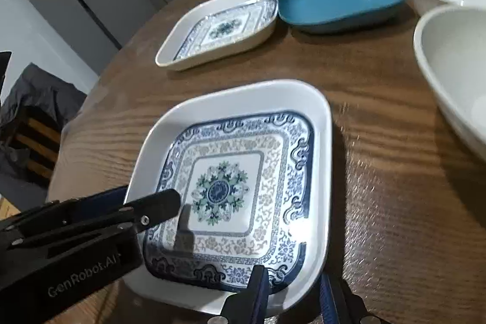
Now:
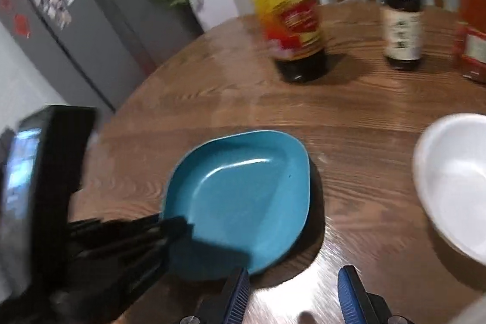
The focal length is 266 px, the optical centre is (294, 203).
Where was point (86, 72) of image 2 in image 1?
[105, 24]
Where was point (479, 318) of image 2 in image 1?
[460, 16]
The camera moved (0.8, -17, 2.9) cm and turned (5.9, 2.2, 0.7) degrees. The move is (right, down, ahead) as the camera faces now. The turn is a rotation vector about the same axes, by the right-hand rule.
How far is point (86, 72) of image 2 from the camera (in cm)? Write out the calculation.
Match in image 1: (105, 24)
Lens distortion: too large to triangulate
Depth by eye ≈ 87.9 cm
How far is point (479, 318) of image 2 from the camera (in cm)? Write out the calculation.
Match in image 1: (460, 16)
Lens distortion: too large to triangulate
Depth by eye ≈ 10.3 cm
